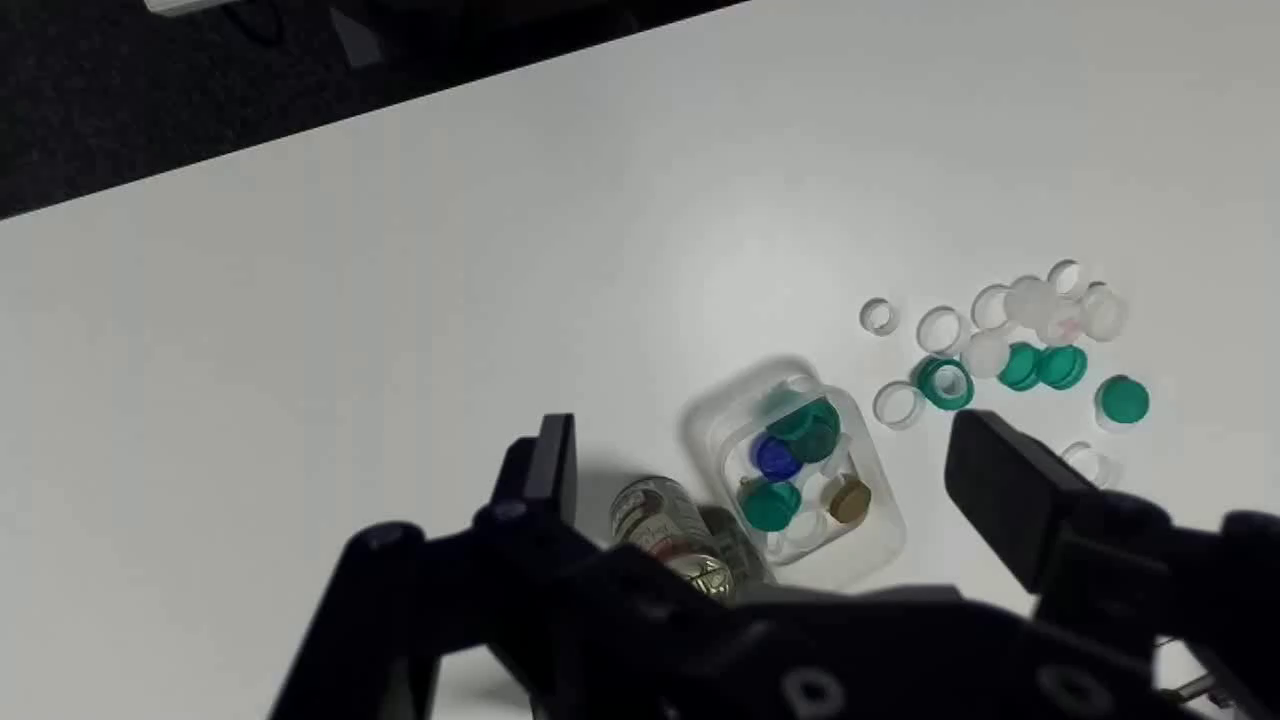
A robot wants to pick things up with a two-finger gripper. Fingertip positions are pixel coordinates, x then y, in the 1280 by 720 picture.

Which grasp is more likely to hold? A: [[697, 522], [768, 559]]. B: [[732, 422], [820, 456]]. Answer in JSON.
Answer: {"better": "B", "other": "misses"}

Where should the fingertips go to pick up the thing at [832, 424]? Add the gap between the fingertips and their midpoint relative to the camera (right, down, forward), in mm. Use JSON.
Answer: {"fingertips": [[738, 473], [805, 518]], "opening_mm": 82, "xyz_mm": [121, 117, 581]}

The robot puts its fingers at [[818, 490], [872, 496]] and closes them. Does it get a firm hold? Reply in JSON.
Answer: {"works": true}

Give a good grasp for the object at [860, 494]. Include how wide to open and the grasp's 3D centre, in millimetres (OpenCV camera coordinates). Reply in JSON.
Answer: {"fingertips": [[819, 517], [870, 472]], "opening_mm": 59, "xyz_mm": [188, 119, 597]}

